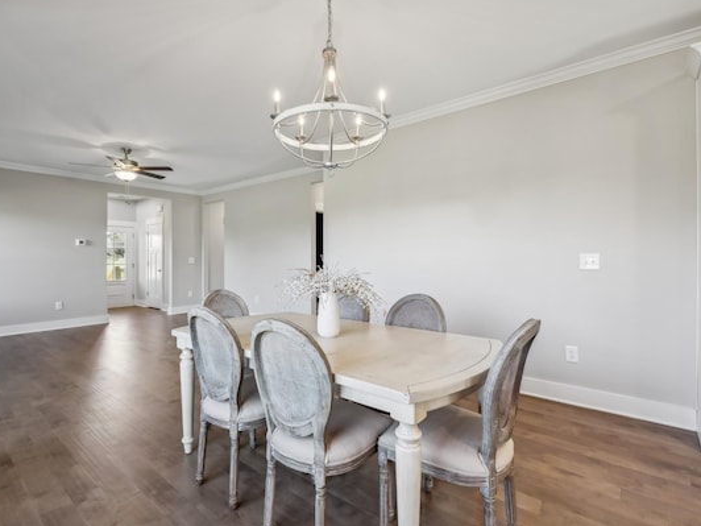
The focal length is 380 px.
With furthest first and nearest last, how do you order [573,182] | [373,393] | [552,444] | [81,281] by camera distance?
[81,281] → [573,182] → [552,444] → [373,393]

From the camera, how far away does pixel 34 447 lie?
2250 mm

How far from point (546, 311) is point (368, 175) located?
221 cm

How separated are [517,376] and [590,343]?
190 centimetres

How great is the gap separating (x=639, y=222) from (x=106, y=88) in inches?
171

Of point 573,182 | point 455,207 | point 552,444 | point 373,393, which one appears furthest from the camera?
point 455,207

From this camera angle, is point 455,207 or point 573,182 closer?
point 573,182

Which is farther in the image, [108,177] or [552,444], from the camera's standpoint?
[108,177]

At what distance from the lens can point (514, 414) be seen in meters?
1.59

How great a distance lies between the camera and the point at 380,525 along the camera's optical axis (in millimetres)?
1638

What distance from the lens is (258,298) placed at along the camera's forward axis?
6629 millimetres

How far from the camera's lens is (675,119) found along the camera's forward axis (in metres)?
2.74

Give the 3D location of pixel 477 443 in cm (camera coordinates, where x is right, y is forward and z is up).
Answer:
(49, 151, -70)

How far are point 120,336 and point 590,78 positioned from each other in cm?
627

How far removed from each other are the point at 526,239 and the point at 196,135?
374 cm

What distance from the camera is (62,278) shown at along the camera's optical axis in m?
5.88

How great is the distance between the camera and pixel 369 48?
2.65 meters

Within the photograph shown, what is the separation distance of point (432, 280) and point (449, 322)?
43cm

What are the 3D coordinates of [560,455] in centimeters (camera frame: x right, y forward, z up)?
(123, 234, -114)

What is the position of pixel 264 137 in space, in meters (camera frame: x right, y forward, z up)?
(-1.06, 4.56, 1.52)

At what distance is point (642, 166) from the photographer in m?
2.83

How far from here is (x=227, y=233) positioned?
7.21 metres

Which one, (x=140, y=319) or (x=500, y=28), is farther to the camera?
(x=140, y=319)
